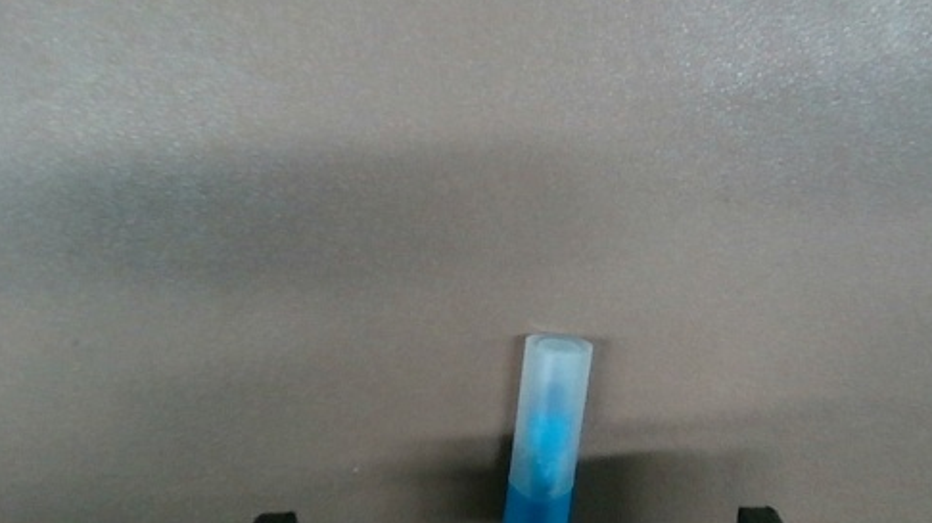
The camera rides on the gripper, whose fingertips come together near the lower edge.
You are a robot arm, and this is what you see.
> how much distance between gripper fingers and the blue marker @ (553, 364)
[A] 0.04 m
[B] 0.02 m
[C] 0.01 m
[A] 0.04 m
